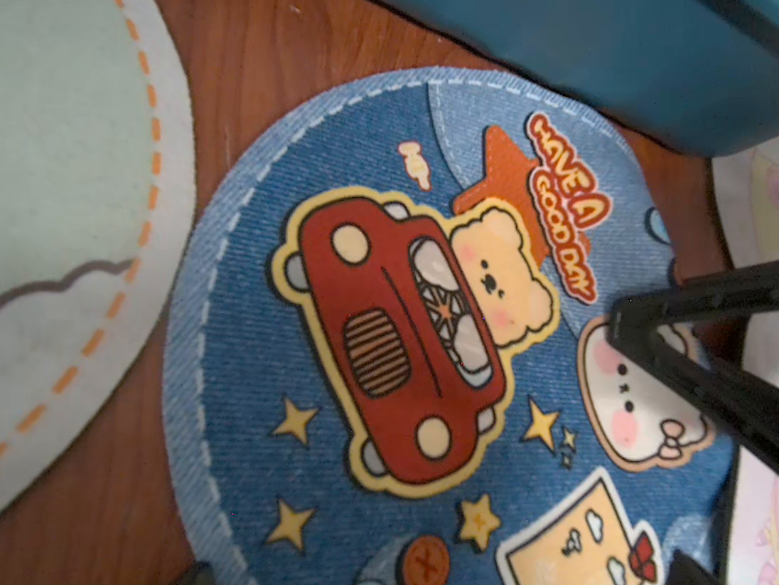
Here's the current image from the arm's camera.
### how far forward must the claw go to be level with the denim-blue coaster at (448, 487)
Approx. 0.028 m.

